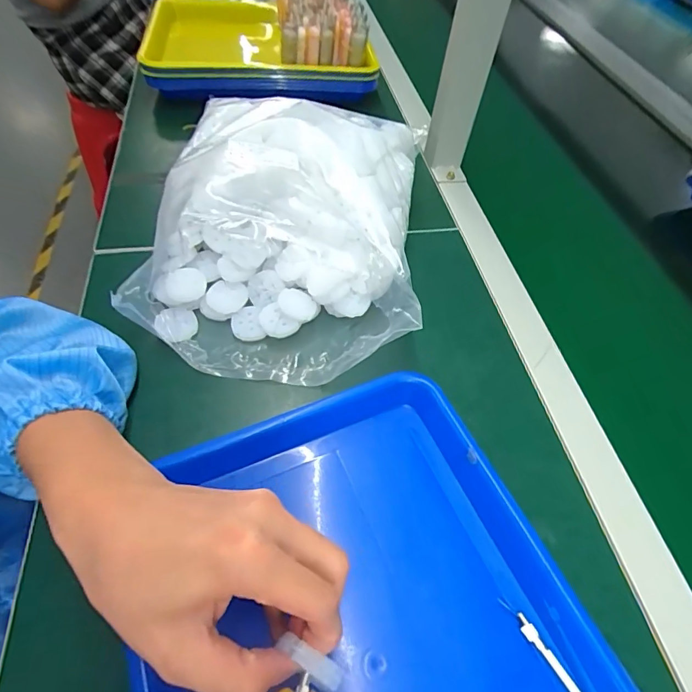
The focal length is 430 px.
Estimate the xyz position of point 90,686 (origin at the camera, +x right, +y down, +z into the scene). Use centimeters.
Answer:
(-15.7, 20.9, 26.4)

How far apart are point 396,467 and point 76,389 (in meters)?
0.23

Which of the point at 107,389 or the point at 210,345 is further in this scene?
the point at 210,345

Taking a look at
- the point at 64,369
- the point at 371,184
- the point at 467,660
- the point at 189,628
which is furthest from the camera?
the point at 371,184

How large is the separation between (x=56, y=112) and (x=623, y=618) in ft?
5.17

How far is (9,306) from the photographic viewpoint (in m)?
0.33

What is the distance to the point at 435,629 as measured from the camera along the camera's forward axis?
268 mm

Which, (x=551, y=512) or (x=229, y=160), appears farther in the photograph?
(x=229, y=160)

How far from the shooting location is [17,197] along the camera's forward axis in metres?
1.57

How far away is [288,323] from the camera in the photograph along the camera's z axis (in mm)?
384

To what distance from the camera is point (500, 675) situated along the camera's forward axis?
0.26 m

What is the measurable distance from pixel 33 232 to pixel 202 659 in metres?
1.90

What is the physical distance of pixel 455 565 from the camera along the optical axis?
0.944 ft

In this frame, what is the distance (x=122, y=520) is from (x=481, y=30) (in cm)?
51.9

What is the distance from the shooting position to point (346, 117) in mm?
475

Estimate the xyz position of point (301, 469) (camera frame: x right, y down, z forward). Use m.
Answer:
(-0.033, 0.092, 0.319)

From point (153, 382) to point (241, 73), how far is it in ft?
1.61

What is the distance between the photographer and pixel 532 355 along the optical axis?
1.308ft

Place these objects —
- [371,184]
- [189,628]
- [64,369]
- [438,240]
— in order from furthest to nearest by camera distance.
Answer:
[438,240] → [371,184] → [64,369] → [189,628]

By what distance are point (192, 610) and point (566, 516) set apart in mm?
261

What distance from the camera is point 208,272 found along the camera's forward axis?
0.42 metres

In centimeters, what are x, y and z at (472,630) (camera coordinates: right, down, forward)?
(7.9, 17.7, 26.7)

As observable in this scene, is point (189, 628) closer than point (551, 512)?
Yes
